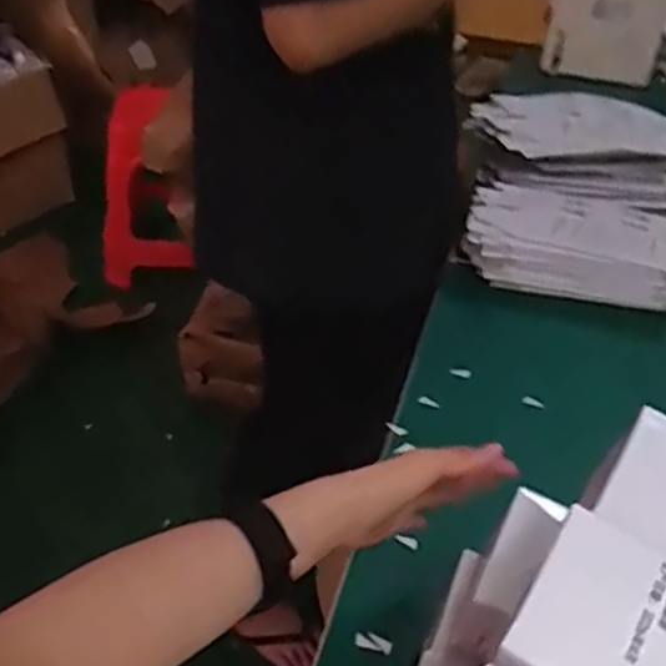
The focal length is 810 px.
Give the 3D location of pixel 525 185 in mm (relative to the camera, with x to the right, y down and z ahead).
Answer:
(237, -181, 1027)

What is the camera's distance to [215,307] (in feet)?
5.150

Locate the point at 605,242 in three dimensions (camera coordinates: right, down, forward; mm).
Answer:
(295, -97, 902)

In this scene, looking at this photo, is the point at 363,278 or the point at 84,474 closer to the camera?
the point at 363,278

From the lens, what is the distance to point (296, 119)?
3.207 feet

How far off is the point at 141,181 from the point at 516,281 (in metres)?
1.335

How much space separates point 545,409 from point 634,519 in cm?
50.7

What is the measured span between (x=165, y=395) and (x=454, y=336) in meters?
1.075

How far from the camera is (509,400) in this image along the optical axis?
0.833m

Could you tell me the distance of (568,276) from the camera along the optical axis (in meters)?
0.906

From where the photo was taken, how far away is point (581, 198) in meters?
1.018

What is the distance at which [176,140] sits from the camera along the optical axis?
4.296 feet

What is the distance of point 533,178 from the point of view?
1.022 meters

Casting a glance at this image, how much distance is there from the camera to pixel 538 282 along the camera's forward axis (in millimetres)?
923

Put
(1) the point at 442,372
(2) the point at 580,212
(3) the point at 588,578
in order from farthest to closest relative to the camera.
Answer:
1. (2) the point at 580,212
2. (1) the point at 442,372
3. (3) the point at 588,578

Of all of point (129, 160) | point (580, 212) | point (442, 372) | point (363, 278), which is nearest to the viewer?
point (442, 372)

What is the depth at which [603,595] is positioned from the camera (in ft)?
0.999

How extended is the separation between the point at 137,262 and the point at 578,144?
1395mm

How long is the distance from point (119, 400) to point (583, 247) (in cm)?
119.1

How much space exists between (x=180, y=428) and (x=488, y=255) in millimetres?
1032

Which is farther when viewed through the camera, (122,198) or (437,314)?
(122,198)

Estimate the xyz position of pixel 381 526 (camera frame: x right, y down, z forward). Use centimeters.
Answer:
(3.1, 12.5, 52.0)
